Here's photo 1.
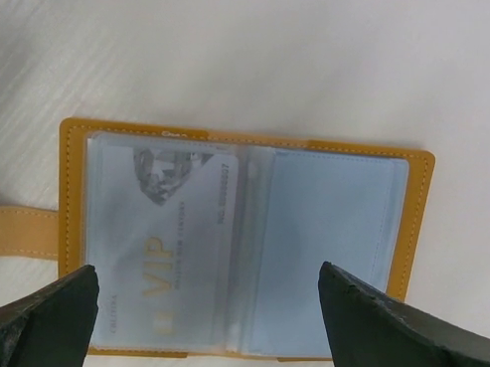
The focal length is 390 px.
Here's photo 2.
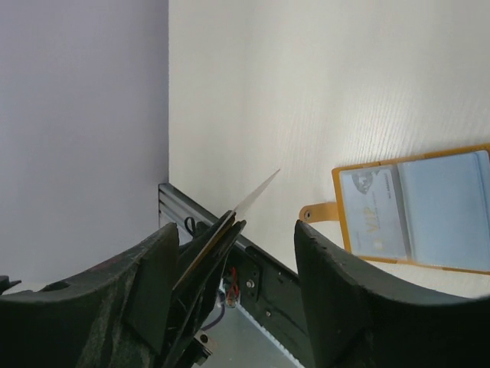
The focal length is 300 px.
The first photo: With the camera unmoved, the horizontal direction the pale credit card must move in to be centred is right.
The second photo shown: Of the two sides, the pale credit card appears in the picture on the right.
